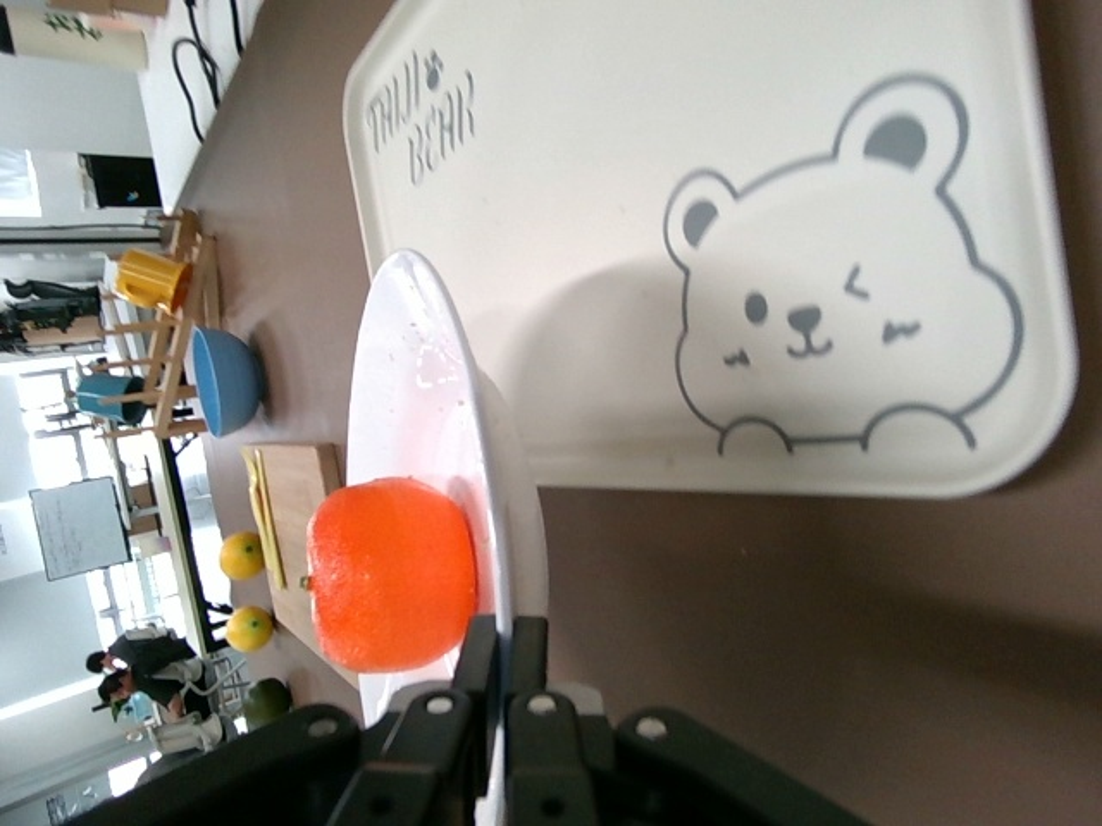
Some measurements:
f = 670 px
1. Determine the physical width of the orange at pixel (x=388, y=541).
5.3 centimetres.
2. Do you think the cutting board at pixel (x=300, y=472) or the cream bear-print tray is closer to the camera?
The cream bear-print tray.
3. I want to know how far the orange at pixel (x=388, y=541) is from the camera.
20.9 centimetres.
